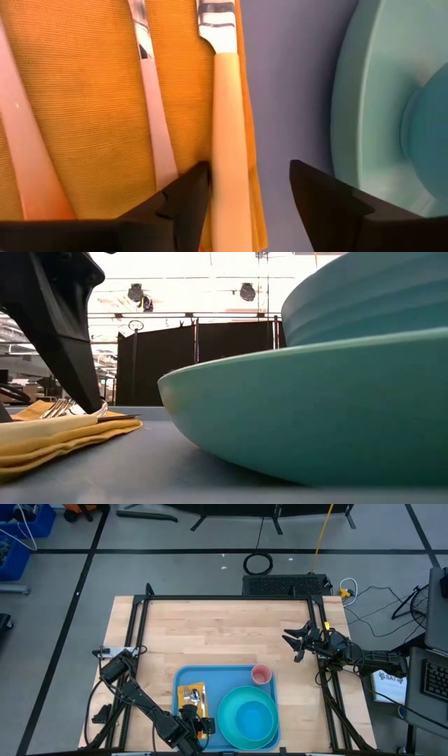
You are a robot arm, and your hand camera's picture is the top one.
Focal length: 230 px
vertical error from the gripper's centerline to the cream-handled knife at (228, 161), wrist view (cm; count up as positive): 0.7
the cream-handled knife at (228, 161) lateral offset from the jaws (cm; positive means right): -0.9
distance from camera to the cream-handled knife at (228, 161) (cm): 10.0
